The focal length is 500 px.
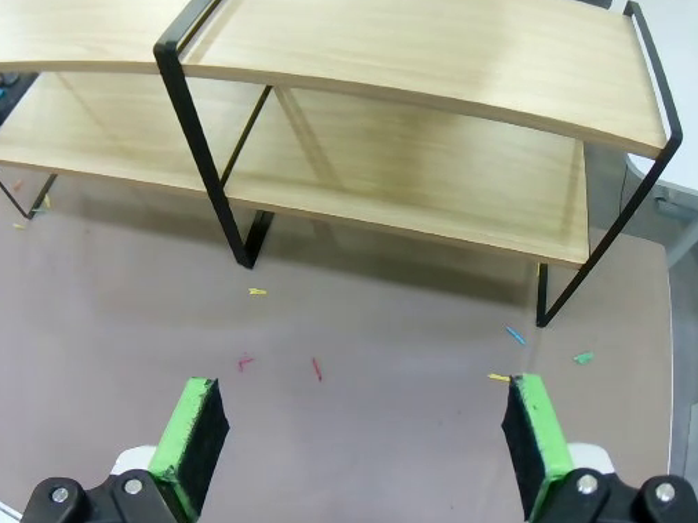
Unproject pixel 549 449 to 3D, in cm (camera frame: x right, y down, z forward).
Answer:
(4.4, 4.2, 9.9)

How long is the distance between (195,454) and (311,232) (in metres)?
0.59

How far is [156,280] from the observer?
25.84 inches

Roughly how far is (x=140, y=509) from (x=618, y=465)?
610 mm

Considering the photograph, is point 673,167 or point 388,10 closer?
point 388,10

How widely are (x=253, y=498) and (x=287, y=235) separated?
0.35m

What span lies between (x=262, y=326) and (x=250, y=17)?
1.230ft

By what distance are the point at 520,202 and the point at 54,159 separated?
1.894 ft

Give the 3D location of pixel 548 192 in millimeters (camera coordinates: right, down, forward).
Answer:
(221, -76, 520)

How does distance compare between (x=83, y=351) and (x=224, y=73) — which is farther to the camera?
(x=83, y=351)

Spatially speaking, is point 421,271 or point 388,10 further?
point 421,271

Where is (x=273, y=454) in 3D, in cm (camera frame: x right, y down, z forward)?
(-8.8, 22.4, 54.5)

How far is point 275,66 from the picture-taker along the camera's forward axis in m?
0.36

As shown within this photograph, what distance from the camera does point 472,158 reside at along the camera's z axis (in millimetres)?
545

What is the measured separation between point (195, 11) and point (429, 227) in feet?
1.00

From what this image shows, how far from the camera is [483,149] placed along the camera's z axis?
550mm

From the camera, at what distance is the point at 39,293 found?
0.65m

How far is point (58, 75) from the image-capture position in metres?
0.65

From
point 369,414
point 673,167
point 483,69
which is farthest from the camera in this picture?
point 673,167

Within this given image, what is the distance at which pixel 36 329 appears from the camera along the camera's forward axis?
62.2 cm

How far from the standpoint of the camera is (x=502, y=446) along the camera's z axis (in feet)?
1.78

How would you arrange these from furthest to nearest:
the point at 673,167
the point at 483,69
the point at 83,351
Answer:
the point at 673,167 → the point at 83,351 → the point at 483,69

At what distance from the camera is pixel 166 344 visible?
0.61m
